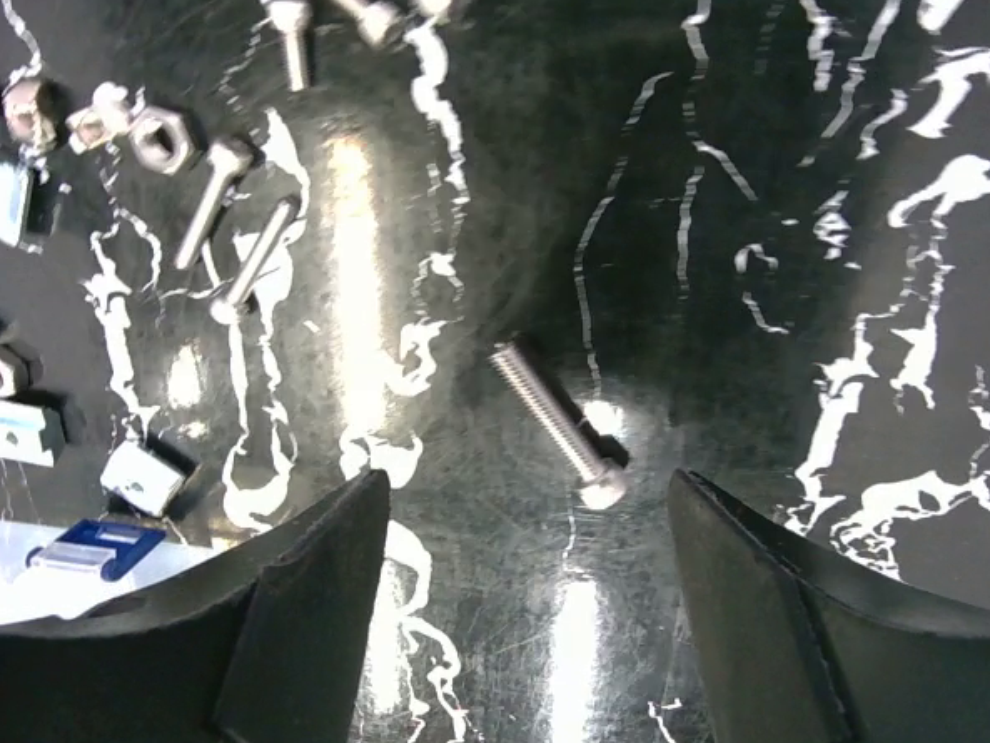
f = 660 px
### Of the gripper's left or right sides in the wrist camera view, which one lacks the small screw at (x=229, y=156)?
right

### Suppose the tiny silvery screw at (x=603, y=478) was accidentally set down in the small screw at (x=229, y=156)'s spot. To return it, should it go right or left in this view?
right

